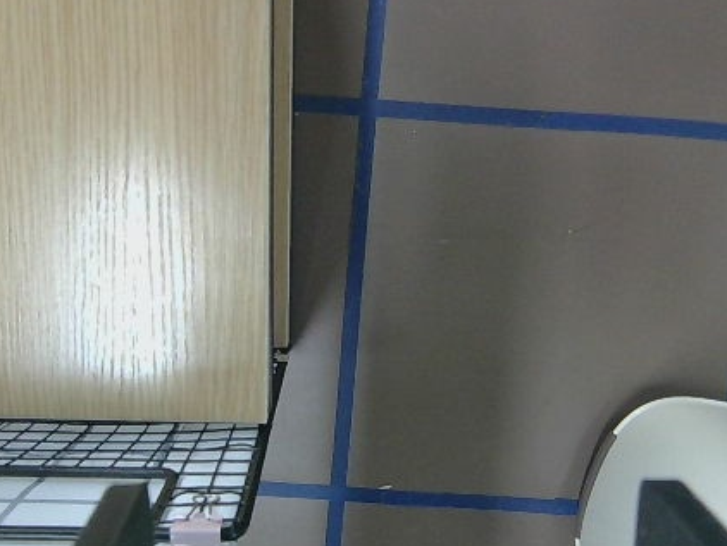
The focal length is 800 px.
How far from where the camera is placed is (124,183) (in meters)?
0.387

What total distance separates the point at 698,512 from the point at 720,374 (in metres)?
0.398

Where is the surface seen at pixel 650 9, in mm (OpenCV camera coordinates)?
(165, -152, 474)

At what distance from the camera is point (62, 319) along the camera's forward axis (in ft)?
1.278

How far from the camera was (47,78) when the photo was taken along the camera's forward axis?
1.244 feet

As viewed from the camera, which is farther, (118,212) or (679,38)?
(679,38)

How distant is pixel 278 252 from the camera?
416 mm

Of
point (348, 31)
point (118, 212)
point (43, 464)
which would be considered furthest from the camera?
point (348, 31)

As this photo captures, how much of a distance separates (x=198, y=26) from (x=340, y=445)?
0.834 feet

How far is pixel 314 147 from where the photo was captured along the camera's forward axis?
46.7cm

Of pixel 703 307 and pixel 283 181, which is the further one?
pixel 703 307

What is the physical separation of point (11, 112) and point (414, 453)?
297mm

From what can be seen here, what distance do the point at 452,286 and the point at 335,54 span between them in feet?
0.500

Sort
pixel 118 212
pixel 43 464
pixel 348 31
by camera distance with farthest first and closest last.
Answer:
1. pixel 348 31
2. pixel 118 212
3. pixel 43 464

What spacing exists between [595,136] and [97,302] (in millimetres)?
298

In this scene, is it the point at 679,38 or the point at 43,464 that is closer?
the point at 43,464

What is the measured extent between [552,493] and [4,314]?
0.335 metres

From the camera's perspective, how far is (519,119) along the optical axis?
47.6 cm

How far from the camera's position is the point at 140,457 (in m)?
0.372

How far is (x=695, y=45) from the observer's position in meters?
0.477

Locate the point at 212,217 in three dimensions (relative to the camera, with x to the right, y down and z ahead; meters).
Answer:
(-0.075, -0.027, 0.396)

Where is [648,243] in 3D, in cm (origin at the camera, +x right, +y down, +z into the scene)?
(17.0, -1.7, 48.5)

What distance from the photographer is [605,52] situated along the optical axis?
0.475 meters
